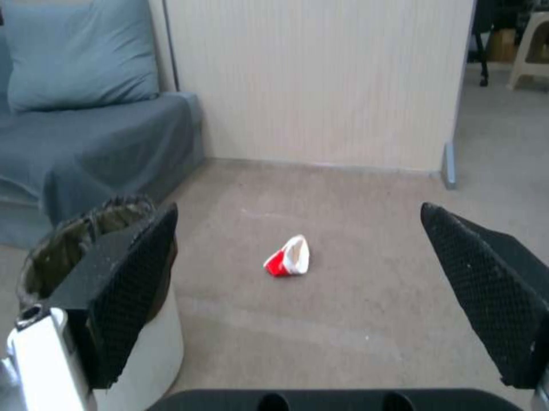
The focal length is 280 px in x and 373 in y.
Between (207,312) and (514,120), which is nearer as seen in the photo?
(207,312)

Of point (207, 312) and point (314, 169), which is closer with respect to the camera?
point (207, 312)

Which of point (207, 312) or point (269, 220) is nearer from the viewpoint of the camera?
point (207, 312)

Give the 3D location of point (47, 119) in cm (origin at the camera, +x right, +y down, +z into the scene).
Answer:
(-95.7, -27.0, 115.8)

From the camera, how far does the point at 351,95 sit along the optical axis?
1.28m

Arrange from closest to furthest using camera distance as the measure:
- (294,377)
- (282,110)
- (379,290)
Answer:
(294,377) → (379,290) → (282,110)

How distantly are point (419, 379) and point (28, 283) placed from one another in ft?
2.50

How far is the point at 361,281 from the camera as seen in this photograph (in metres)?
0.82

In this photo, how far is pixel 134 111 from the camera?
119.1 cm

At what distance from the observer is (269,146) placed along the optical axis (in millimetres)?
1494

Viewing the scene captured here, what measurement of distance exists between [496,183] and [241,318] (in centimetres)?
117.6

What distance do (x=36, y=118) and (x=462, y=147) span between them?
205.1 cm

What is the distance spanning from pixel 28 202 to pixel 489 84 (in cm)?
334.2

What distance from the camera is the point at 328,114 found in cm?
134.5

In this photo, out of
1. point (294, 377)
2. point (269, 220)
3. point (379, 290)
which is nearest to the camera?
point (294, 377)

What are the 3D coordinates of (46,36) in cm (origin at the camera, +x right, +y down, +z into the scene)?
(-106.6, -58.9, 128.5)

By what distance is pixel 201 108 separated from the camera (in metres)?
1.52

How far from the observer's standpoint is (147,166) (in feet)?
3.66

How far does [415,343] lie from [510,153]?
124.1 cm

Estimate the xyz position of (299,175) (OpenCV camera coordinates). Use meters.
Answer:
(0.120, -0.107, 1.365)

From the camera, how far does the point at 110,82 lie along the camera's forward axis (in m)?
1.29

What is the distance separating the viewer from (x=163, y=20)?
1.40 metres

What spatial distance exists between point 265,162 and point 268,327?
89.0 centimetres
